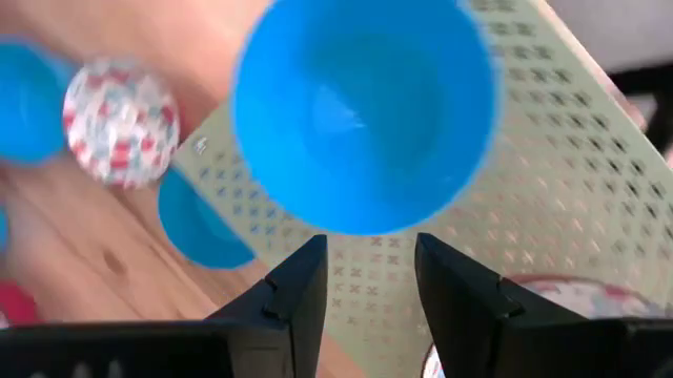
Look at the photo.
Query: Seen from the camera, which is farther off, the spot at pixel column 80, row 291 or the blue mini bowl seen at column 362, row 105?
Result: The spot at pixel column 80, row 291.
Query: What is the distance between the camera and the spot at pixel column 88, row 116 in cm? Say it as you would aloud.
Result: Thirty-three centimetres.
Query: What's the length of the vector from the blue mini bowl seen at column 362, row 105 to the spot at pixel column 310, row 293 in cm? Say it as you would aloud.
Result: Eleven centimetres.
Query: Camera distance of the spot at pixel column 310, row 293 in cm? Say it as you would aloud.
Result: Seven centimetres.
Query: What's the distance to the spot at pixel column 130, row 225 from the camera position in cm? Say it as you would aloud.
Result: Forty centimetres.
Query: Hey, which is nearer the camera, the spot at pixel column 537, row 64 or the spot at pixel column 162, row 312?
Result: The spot at pixel column 537, row 64.
